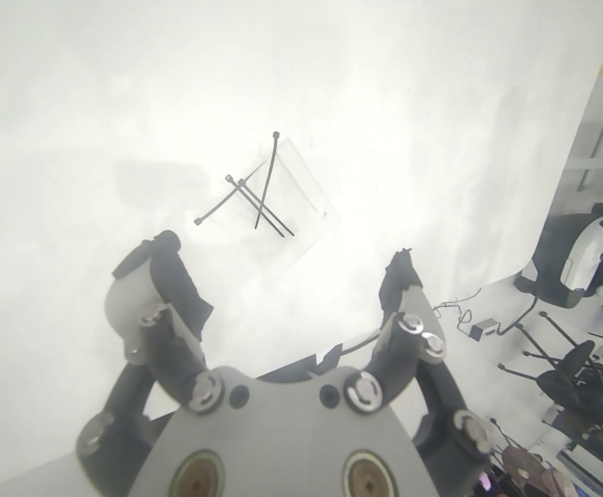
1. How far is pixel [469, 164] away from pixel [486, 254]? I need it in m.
0.195 m
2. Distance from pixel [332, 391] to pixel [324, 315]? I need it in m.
0.251 m
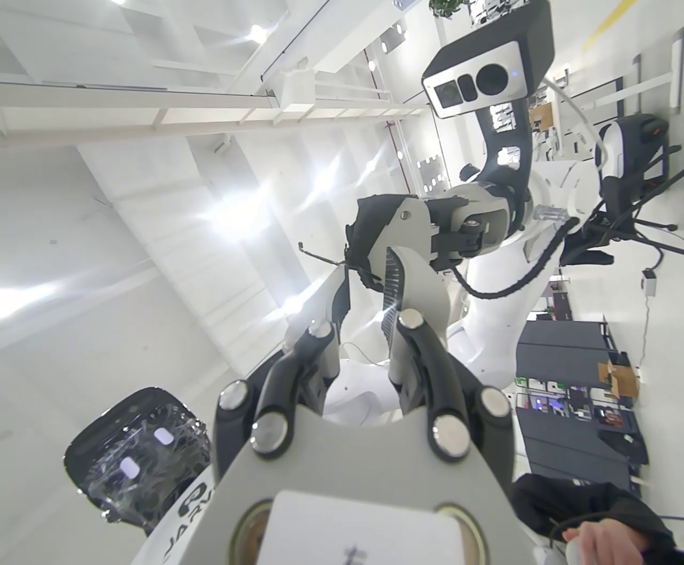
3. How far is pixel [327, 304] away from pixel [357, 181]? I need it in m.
6.537 m
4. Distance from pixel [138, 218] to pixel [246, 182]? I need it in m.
1.913 m
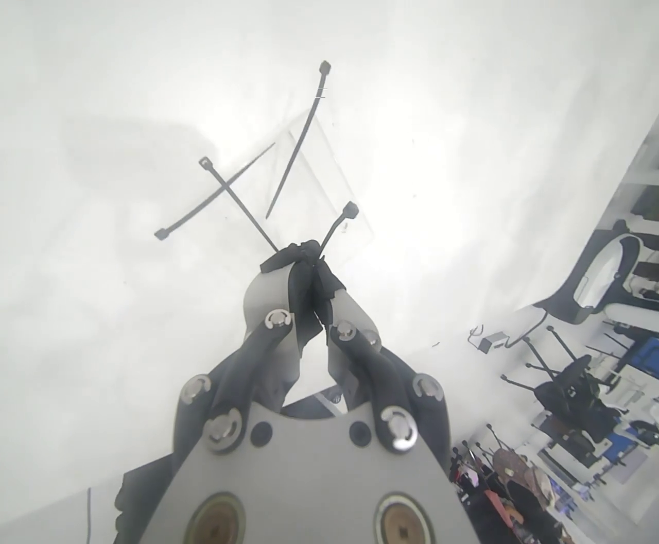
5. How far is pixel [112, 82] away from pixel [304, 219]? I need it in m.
0.130 m
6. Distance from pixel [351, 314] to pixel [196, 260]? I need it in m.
0.126 m
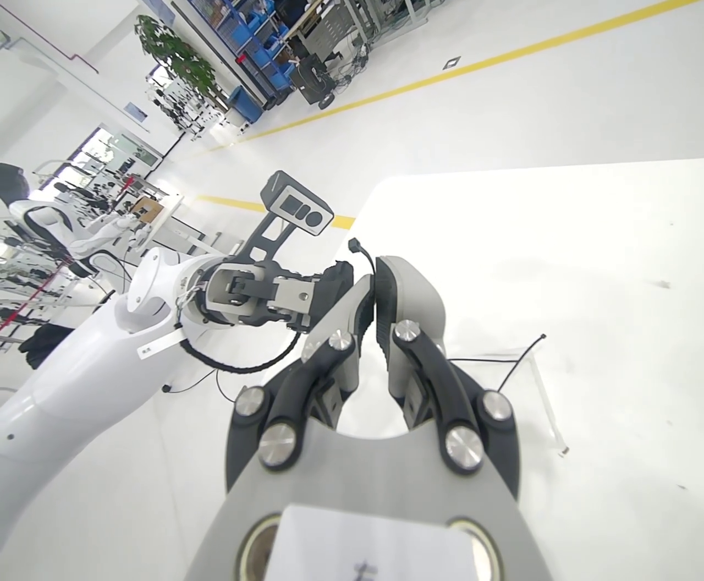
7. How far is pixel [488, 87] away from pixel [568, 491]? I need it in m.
2.185 m
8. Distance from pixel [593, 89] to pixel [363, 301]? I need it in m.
1.870 m
